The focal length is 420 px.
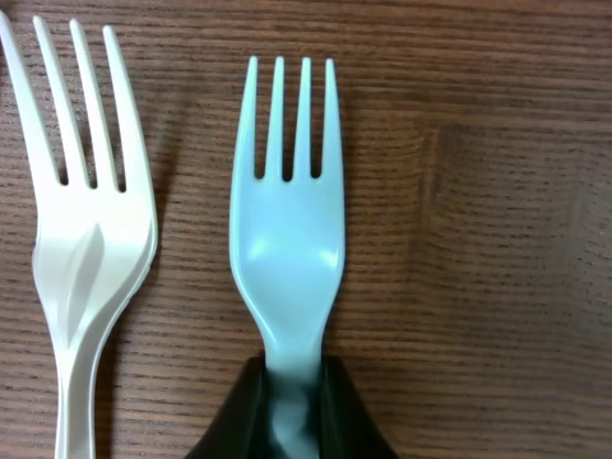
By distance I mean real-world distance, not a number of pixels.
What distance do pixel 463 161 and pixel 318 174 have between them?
0.112ft

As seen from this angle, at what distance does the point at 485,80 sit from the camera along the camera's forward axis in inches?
3.70

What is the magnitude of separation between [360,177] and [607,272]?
6.4 cm

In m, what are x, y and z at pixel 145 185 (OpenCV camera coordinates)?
(-0.036, -0.010, 0.091)

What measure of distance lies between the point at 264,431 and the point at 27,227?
7.0 centimetres

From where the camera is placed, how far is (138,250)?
9.2 cm

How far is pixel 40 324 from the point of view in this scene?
9.6 cm

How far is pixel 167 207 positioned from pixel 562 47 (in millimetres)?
97

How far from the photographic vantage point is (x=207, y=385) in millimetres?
99

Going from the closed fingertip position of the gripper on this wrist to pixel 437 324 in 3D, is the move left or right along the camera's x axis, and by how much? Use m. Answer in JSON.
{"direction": "right", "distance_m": 0.034}

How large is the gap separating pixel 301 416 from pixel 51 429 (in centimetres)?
6.2

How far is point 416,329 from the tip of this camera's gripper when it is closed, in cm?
3.1

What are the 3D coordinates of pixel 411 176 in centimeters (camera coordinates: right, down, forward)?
(2.4, -1.2, 9.6)

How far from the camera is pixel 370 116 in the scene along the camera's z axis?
9.4cm

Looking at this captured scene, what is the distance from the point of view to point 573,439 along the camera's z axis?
4.10 inches

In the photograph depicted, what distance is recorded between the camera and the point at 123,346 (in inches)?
3.83

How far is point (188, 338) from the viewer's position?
0.321 feet

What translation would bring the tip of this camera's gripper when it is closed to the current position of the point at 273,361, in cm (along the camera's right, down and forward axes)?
(-0.4, -0.5, -0.4)

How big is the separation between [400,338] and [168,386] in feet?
0.188

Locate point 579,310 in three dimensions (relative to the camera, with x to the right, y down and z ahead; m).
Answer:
(0.066, 0.020, 0.101)

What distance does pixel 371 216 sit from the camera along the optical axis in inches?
3.79
